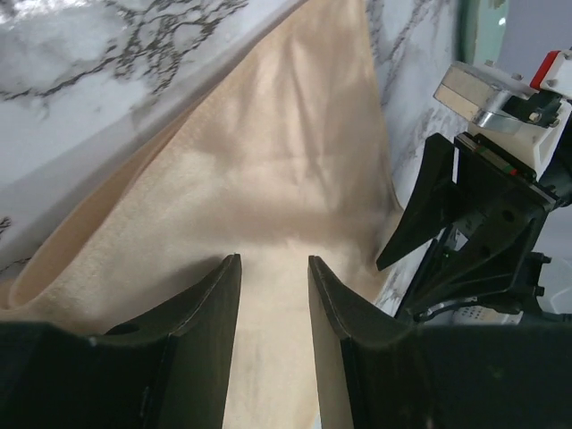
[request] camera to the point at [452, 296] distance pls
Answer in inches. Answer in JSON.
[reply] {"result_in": 10.6}
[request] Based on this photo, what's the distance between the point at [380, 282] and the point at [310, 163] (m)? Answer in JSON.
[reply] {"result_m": 0.185}
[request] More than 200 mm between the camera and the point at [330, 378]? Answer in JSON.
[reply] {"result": false}
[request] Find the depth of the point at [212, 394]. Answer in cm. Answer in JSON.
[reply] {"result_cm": 9.2}
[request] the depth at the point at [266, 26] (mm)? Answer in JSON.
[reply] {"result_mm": 161}
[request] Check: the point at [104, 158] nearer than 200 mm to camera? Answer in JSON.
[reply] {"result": true}
